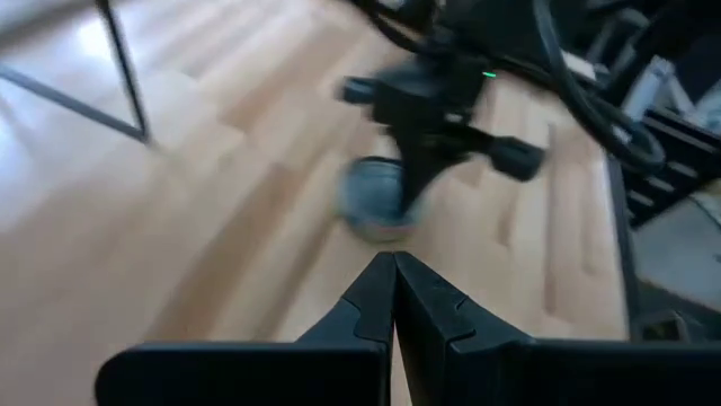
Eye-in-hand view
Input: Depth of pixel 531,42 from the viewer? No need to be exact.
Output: 0.20 m
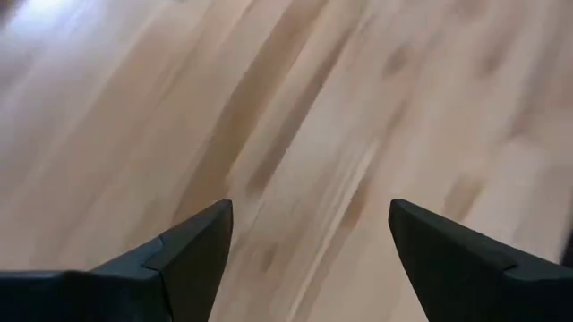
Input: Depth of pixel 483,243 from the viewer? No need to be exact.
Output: 0.07 m
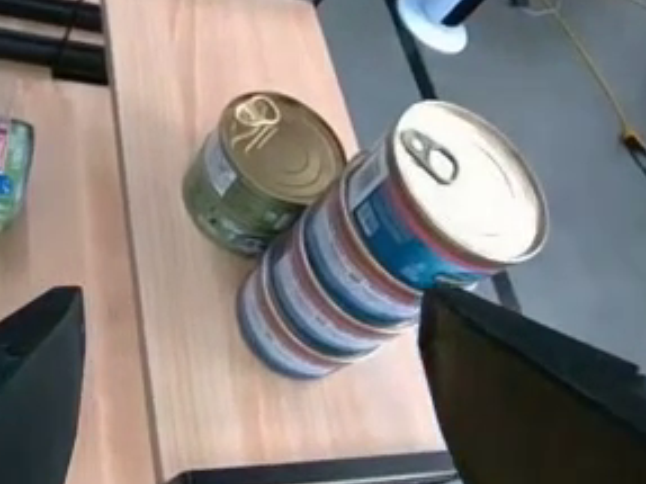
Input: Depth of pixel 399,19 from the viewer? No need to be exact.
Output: 2.62 m
